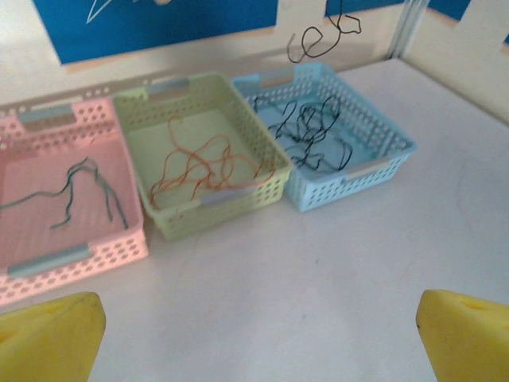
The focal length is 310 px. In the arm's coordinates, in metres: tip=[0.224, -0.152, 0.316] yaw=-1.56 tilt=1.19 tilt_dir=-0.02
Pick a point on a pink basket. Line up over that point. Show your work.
Pink basket: at (79, 270)
Spot straight below the gripper: below the image
Offset right in the image: about -0.209 m
Offset up in the image: about 0.154 m
Image right, in the arm's axes = (cos(yaw), sin(yaw)) = (cos(-1.56), sin(-1.56)) = (0.011, -1.000)
Image up, in the arm's axes = (-sin(yaw), cos(yaw)) = (1.000, 0.011)
Move = offset right * image right + offset up * image up = -0.209 * (0.011, -1.000) + 0.154 * (1.000, 0.011) = (0.152, 0.211) m
New position = tip + move = (0.224, -0.152) + (0.152, 0.211) = (0.376, 0.059) m
Distance to move = sqrt(0.152^2 + 0.211^2) = 0.260 m
Lined up before moving (within 0.02 m)? 0.260 >= 0.02, so no
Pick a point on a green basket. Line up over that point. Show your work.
Green basket: at (231, 203)
Spot straight below the gripper: below the image
Offset right in the image: about -0.023 m
Offset up in the image: about 0.246 m
Image right, in the arm's axes = (cos(yaw), sin(yaw)) = (cos(-1.56), sin(-1.56)) = (0.011, -1.000)
Image up, in the arm's axes = (-sin(yaw), cos(yaw)) = (1.000, 0.011)
Move = offset right * image right + offset up * image up = -0.023 * (0.011, -1.000) + 0.246 * (1.000, 0.011) = (0.246, 0.026) m
New position = tip + move = (0.224, -0.152) + (0.246, 0.026) = (0.470, -0.126) m
Distance to move = sqrt(0.246^2 + 0.026^2) = 0.247 m
Lined up before moving (within 0.02 m)? 0.247 >= 0.02, so no
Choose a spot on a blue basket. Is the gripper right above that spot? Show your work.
Blue basket: at (350, 179)
Spot straight below the gripper: below the image
Offset right in the image: about 0.149 m
Offset up in the image: about 0.284 m
Image right, in the arm's axes = (cos(yaw), sin(yaw)) = (cos(-1.56), sin(-1.56)) = (0.011, -1.000)
Image up, in the arm's axes = (-sin(yaw), cos(yaw)) = (1.000, 0.011)
Move = offset right * image right + offset up * image up = 0.149 * (0.011, -1.000) + 0.284 * (1.000, 0.011) = (0.286, -0.146) m
New position = tip + move = (0.224, -0.152) + (0.286, -0.146) = (0.510, -0.298) m
Distance to move = sqrt(0.286^2 + (-0.146)^2) = 0.321 m
Lined up (within 0.02 m)? 0.321 >= 0.02, so no
